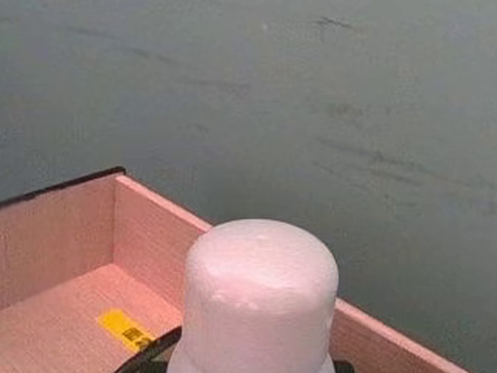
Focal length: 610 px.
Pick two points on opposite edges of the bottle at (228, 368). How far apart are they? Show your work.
Actual size ~ 3.8 cm
Endpoints: (168, 368), (333, 370)
Size in pixels = sqrt((333 - 168)**2 + (370 - 368)**2) = 165 px
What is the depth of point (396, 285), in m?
0.325
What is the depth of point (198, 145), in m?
0.377
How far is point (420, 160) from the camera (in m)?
0.294
